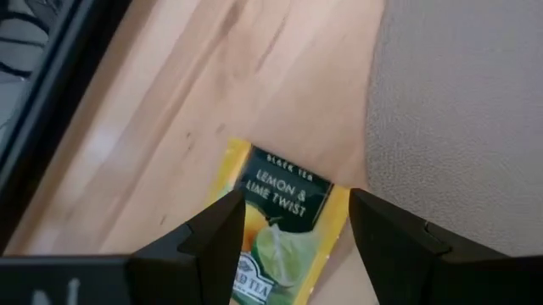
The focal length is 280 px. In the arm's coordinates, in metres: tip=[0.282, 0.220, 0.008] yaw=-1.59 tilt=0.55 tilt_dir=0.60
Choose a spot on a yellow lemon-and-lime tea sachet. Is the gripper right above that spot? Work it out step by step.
Yellow lemon-and-lime tea sachet: at (297, 207)
Spot straight below the gripper: (303, 201)
Error right in the picture ≈ -0.003 m
Error up in the picture ≈ -0.003 m
Picture right, in the arm's axes = (cos(yaw), sin(yaw)) = (cos(-1.59), sin(-1.59)) = (-0.019, -1.000)
Picture up, in the arm's axes = (-sin(yaw), cos(yaw)) = (1.000, -0.019)
Move = error right · picture right + error up · picture up = -0.003 · (-0.019, -1.000) + (-0.003) · (1.000, -0.019) = (-0.003, 0.003) m
Target = tip + move = (0.282, 0.220) + (-0.003, 0.003) = (0.279, 0.223) m
Length of the move = √((-0.003)² + 0.003²) = 0.004 m
Lined up (within 0.02 m)? 0.004 < 0.02, so yes
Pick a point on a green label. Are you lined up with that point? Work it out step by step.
Green label: at (287, 191)
Spot straight below the gripper: (303, 201)
Error right in the picture ≈ -0.007 m
Error up in the picture ≈ 0.005 m
Picture right, in the arm's axes = (cos(yaw), sin(yaw)) = (cos(-1.59), sin(-1.59)) = (-0.019, -1.000)
Picture up, in the arm's axes = (-sin(yaw), cos(yaw)) = (1.000, -0.019)
Move = error right · picture right + error up · picture up = -0.007 · (-0.019, -1.000) + 0.005 · (1.000, -0.019) = (0.005, 0.007) m
Target = tip + move = (0.282, 0.220) + (0.005, 0.007) = (0.287, 0.227) m
Length of the move = √(0.005² + 0.007²) = 0.009 m
Lined up (within 0.02 m)? 0.009 < 0.02, so yes
